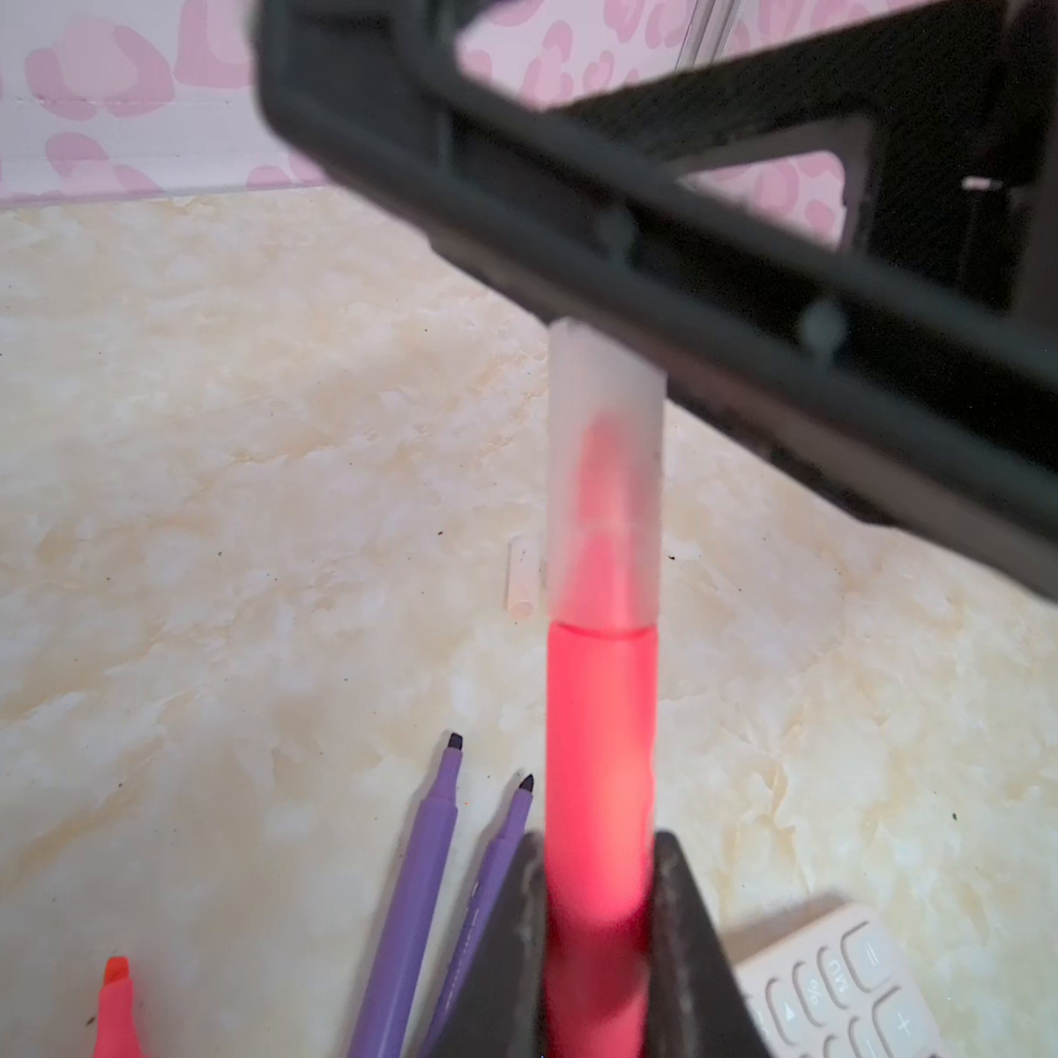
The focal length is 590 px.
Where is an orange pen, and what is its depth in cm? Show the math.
Location: (595, 784)
Edges: (548, 688), (655, 689)
Size in pixels = sqrt((655 - 548)^2 + (689 - 688)^2) = 107 px
Actual size ≈ 1.3 cm
Depth = focal length * actual size / size in pixels = 590 * 1.3 / 107 = 7.2 cm
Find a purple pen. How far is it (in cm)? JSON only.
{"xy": [413, 912], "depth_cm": 20.4}
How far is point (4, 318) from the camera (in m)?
0.30
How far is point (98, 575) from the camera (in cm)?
24.7
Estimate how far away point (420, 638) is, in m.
0.27
